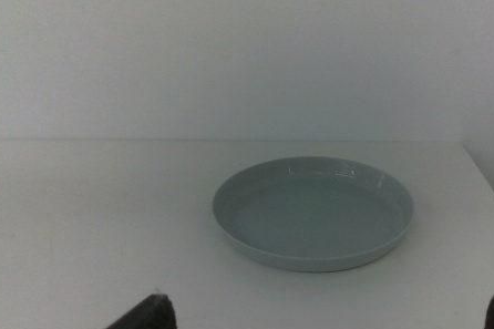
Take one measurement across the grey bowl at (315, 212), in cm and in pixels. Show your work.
Real size ≈ 18.0 cm
Edges: (215, 214), (411, 214)
Size in pixels = 411 - 215 = 196 px
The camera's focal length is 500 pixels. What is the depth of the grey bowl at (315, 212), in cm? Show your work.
Depth = focal length · real size / size in pixels = 500 · 18.0 / 196 = 45.9 cm
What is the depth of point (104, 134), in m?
0.640
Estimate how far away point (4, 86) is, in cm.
60.8
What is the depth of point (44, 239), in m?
0.432
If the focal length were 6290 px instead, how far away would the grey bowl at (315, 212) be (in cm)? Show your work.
Depth = focal length · real size / size in pixels = 6290 · 18.0 / 196 = 577.7 cm
